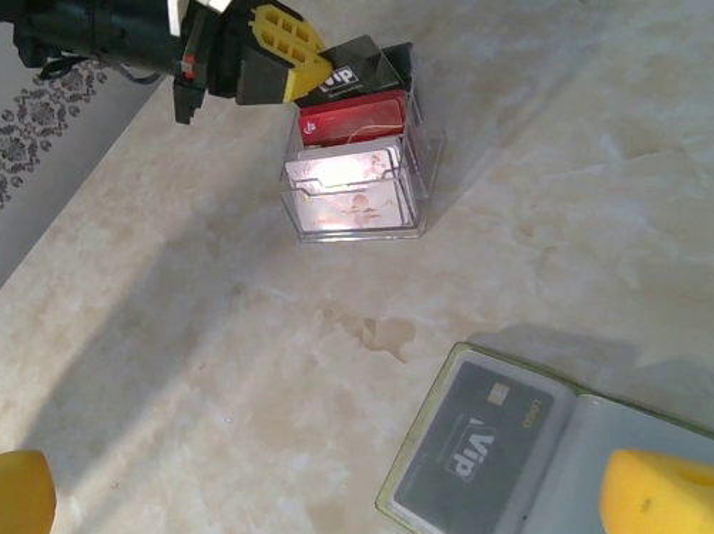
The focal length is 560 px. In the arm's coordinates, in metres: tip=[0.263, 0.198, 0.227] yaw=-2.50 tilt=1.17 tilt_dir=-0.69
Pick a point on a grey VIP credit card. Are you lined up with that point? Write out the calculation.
Grey VIP credit card: pixel (469, 460)
Going straight down, the gripper lands: below the picture
Error right in the picture ≈ -0.031 m
Error up in the picture ≈ 0.068 m
Picture right, in the arm's axes = (cos(yaw), sin(yaw)) = (cos(-2.50), sin(-2.50)) = (-0.801, -0.598)
Picture up, in the arm's axes = (-sin(yaw), cos(yaw)) = (0.598, -0.801)
Move = error right × picture right + error up × picture up = -0.031 × (-0.801, -0.598) + 0.068 × (0.598, -0.801) = (0.065, -0.036) m
Goal = tip + move = (0.263, 0.198) + (0.065, -0.036) = (0.328, 0.162) m
Distance to move = √(0.065² + (-0.036)²) = 0.074 m
Lined up (within 0.02 m)? 0.074 ≥ 0.02, so no
